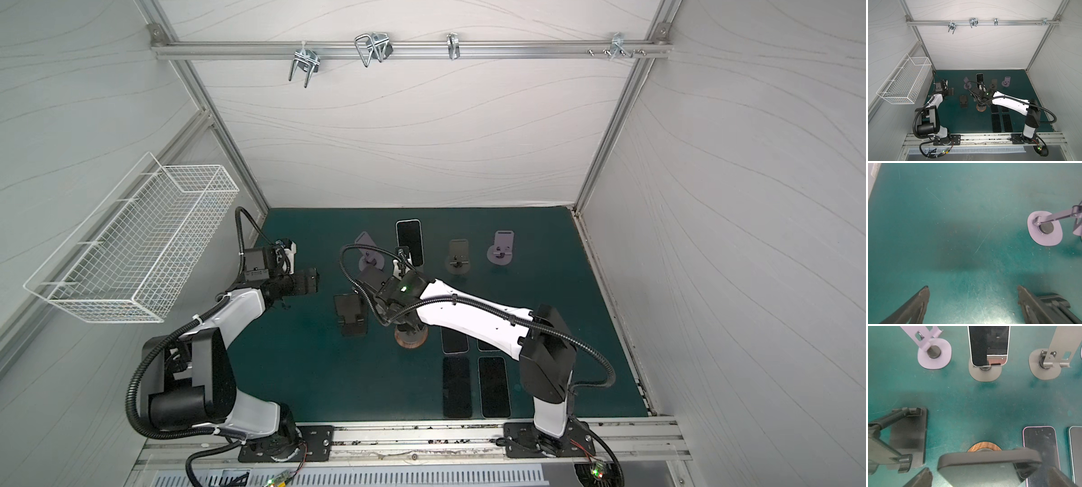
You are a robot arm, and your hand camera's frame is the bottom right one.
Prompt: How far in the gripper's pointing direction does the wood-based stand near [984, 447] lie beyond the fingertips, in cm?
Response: 12.5 centimetres.

